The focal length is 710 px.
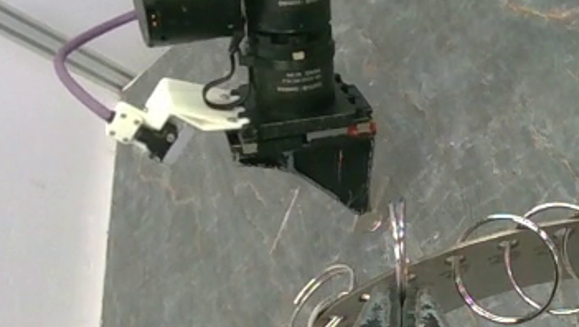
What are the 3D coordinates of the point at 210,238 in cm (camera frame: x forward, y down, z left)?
(77.6, 8.0, 8.0)

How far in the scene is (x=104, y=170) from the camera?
1.031m

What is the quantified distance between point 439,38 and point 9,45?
639 mm

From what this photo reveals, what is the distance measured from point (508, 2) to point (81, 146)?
65.0cm

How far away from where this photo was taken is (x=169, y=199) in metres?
0.875

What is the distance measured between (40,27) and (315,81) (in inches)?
26.98

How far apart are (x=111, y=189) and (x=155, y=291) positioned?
0.243m

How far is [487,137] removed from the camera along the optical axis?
1.799 feet

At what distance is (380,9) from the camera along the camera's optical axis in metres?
0.717

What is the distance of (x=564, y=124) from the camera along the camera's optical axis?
50.0cm

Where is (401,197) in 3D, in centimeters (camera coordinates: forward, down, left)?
(59.2, 2.8, -9.5)

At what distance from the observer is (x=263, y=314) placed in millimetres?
666

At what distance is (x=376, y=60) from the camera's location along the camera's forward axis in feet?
2.256

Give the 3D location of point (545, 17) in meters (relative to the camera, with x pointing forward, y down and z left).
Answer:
(0.553, -0.117, -0.204)

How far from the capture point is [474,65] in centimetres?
59.0

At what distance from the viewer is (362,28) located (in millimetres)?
724

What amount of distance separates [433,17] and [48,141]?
571 mm

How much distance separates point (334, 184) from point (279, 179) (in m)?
0.199
